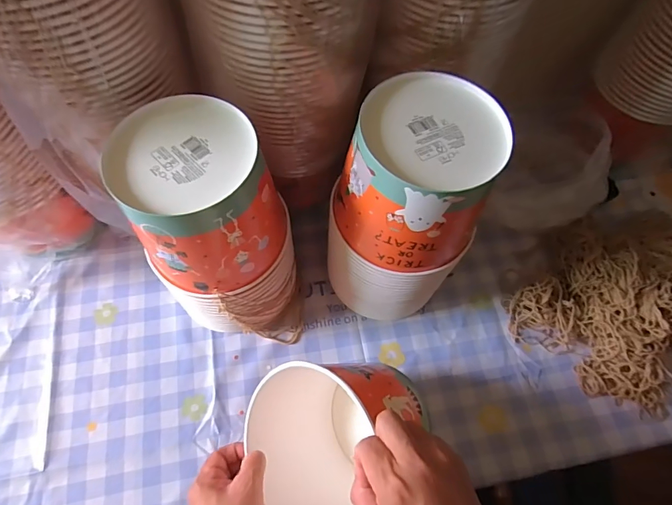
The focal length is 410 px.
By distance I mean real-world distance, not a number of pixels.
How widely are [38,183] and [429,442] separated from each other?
0.509m

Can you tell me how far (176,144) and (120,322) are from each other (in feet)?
1.067

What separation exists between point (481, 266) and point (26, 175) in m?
0.608

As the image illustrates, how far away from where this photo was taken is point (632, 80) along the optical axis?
1.851ft

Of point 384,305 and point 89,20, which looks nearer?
point 89,20

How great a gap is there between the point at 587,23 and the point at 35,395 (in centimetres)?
91.3

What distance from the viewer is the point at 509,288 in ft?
2.001

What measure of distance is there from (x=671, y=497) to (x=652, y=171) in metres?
0.681

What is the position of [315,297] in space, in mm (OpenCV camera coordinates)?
(-31, 66, 595)

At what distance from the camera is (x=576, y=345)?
577 millimetres

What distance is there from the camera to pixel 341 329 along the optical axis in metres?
0.576

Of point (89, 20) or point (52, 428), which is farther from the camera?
point (52, 428)

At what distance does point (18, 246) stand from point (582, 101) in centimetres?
85.3

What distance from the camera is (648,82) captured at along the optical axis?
54.7 cm

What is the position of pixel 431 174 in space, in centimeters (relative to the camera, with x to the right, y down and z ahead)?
(7.7, -6.3, 33.0)

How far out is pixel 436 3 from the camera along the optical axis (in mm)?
349

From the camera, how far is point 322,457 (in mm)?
474

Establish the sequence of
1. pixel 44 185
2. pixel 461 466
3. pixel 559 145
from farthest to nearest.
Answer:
pixel 559 145 → pixel 44 185 → pixel 461 466

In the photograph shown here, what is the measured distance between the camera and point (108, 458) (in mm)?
497

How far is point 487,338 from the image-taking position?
58.1 centimetres

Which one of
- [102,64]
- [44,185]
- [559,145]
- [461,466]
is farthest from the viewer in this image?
[559,145]

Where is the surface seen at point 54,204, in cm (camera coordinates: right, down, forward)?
(-36.1, -6.2, 52.2)

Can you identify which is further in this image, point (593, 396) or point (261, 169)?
point (593, 396)
